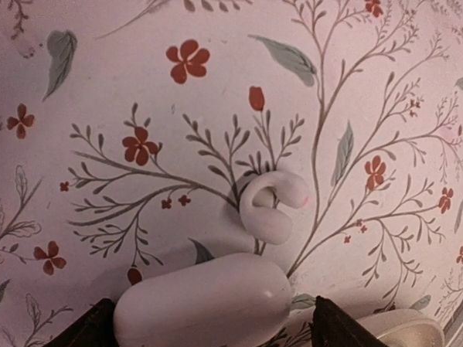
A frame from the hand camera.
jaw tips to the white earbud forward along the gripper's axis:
15 mm.
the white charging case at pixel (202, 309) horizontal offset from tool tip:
4 mm left.
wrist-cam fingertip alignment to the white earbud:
19 mm right, then 33 mm up.
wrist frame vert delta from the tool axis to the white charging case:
17 mm up.
